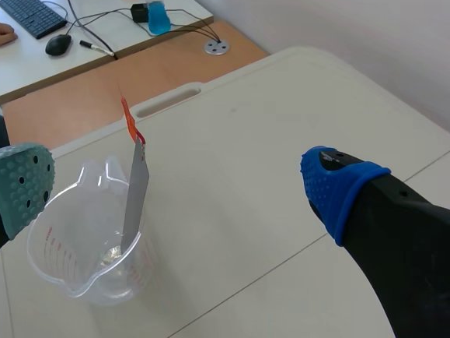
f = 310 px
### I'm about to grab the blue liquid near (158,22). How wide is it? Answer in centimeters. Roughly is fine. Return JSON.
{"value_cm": 6}

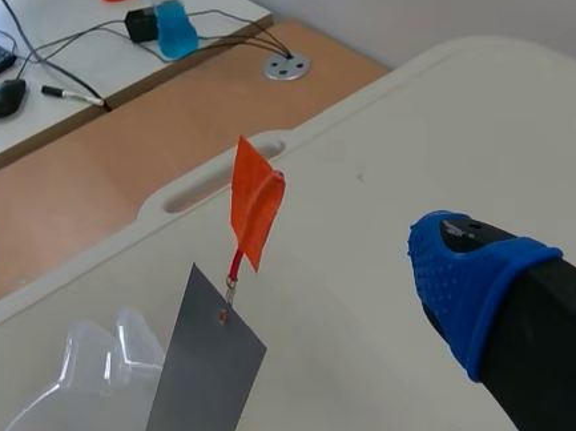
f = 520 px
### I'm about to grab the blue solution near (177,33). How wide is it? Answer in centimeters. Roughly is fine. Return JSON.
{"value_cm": 6}

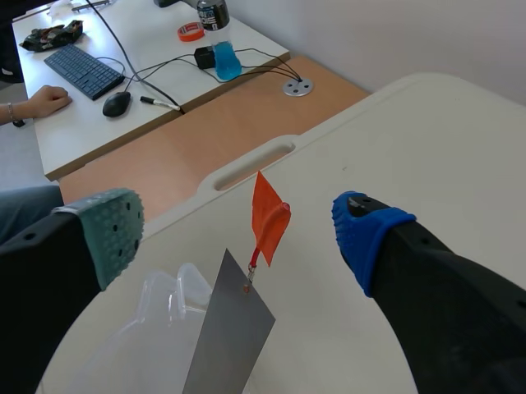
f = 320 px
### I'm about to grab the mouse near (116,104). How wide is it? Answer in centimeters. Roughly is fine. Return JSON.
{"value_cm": 6}

